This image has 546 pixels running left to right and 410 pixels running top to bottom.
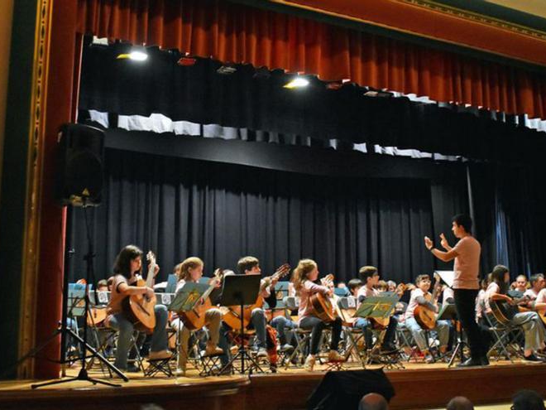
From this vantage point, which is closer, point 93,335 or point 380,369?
point 380,369

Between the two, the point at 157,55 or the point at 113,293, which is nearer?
the point at 113,293

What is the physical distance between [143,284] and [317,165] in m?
8.28

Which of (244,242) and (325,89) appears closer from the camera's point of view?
(325,89)

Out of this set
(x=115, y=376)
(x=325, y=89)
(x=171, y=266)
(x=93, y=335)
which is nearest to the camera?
(x=115, y=376)

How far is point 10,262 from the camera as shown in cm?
570

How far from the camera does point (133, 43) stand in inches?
269

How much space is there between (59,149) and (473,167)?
474 inches

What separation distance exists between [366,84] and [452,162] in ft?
28.2

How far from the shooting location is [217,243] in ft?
47.5

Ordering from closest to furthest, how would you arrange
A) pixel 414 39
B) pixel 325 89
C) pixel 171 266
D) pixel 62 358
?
pixel 62 358, pixel 414 39, pixel 325 89, pixel 171 266

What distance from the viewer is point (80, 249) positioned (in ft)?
41.7

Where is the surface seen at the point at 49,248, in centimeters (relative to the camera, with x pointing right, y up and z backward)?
(-188, -36, -584)

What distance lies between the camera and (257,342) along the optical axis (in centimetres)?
921

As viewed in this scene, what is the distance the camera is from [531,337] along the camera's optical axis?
9.48 metres

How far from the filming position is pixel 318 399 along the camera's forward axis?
6.24 metres

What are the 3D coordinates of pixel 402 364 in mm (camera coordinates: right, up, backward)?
(1731, -2124, -9316)

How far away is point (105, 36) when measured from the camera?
22.2 ft

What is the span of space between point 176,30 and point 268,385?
11.9ft

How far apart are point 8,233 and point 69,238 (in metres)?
0.52

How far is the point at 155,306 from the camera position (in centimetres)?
762

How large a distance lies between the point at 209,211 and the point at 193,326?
729 centimetres

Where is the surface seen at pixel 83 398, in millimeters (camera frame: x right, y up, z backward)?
(-1314, -1340, -4799)
